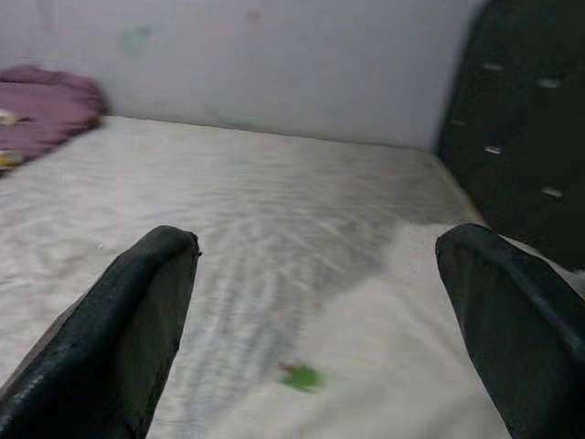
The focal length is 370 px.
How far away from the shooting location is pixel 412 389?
0.327 m

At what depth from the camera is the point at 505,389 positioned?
0.075 meters

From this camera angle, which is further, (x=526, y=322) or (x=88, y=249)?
(x=88, y=249)

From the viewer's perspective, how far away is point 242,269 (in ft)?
2.262

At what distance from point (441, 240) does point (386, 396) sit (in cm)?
26.7

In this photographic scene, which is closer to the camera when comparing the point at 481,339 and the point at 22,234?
the point at 481,339

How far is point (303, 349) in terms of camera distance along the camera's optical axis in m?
0.396

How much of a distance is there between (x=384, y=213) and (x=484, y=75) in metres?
0.471

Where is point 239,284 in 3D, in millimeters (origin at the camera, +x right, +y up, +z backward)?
(-92, -117, -653)

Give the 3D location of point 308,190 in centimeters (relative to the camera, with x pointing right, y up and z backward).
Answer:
(4.4, 7.1, -97.4)

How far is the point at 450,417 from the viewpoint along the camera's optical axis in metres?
0.304

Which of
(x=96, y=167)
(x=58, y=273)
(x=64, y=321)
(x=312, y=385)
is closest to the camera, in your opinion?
(x=64, y=321)

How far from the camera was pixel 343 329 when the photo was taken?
0.410 meters

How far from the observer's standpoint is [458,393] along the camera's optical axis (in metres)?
0.320

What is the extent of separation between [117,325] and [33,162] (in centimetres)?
115.0

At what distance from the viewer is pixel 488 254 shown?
8.1cm

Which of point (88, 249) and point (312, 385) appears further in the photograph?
point (88, 249)

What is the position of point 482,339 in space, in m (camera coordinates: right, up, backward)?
(0.043, -0.027, -0.083)

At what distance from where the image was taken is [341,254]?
0.755 metres

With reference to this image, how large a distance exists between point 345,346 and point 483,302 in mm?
322

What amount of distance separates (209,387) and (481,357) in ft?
1.526

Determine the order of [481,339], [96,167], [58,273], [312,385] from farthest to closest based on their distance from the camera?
[96,167] → [58,273] → [312,385] → [481,339]

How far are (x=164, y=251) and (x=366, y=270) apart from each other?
26.30 inches
